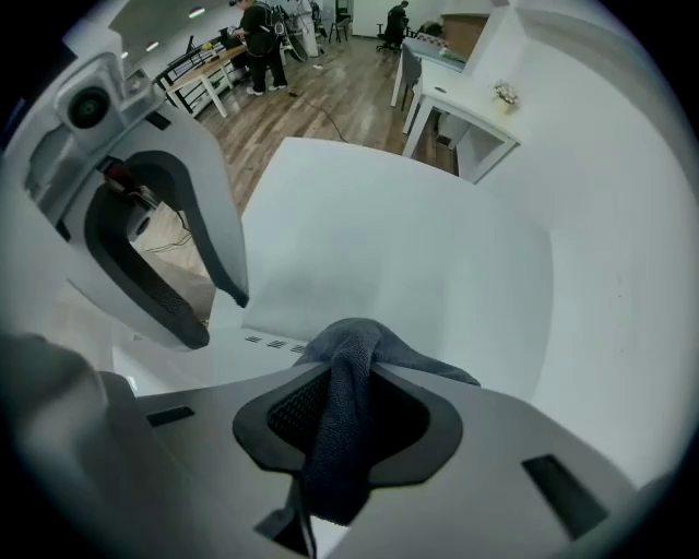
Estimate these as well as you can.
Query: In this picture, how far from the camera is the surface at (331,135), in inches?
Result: Estimated at 52.5 inches.
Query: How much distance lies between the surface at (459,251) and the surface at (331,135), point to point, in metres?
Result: Around 1.769 metres.
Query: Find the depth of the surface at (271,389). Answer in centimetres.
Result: It's about 6.4 centimetres away.
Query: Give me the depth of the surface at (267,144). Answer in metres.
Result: 1.313 metres or so.
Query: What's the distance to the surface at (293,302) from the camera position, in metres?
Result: Looks like 0.334 metres.
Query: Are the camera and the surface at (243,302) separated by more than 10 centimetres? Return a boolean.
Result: false
